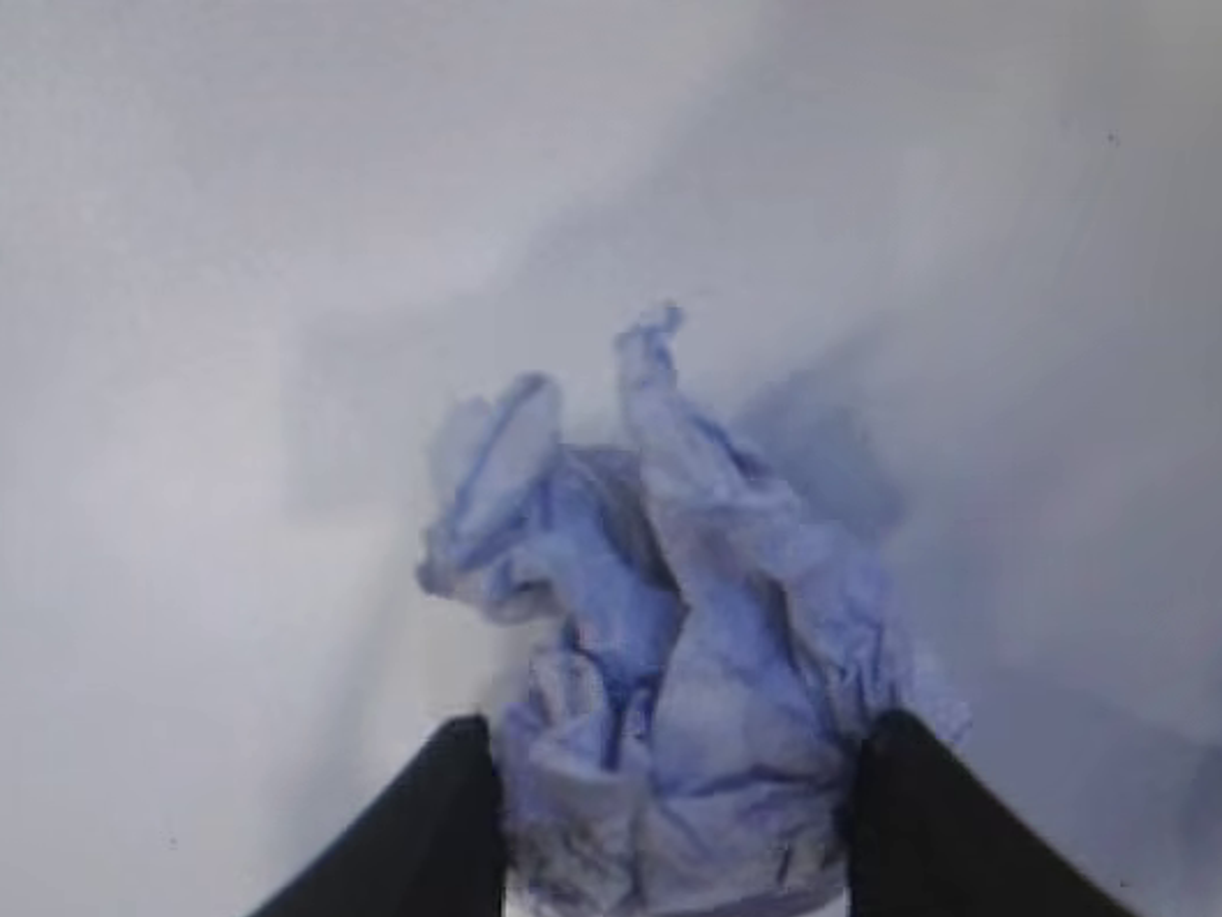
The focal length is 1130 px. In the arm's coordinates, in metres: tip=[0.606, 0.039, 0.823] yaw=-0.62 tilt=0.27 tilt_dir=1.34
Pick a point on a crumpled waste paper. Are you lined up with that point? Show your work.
Crumpled waste paper: pixel (675, 691)
Going straight down, the gripper lands at: (670, 748)
Error right in the picture ≈ 0.002 m
Error up in the picture ≈ 0.010 m
Picture right, in the arm's axes = (cos(yaw), sin(yaw)) = (cos(-0.62), sin(-0.62)) = (0.814, -0.581)
Picture up, in the arm's axes = (-sin(yaw), cos(yaw)) = (0.581, 0.814)
Move = error right * picture right + error up * picture up = 0.002 * (0.814, -0.581) + 0.010 * (0.581, 0.814) = (0.007, 0.007) m
New position = tip + move = (0.606, 0.039) + (0.007, 0.007) = (0.613, 0.046) m
Distance to move = sqrt(0.007^2 + 0.007^2) = 0.010 m
Lined up (within 0.02 m)? 0.010 < 0.02, so yes
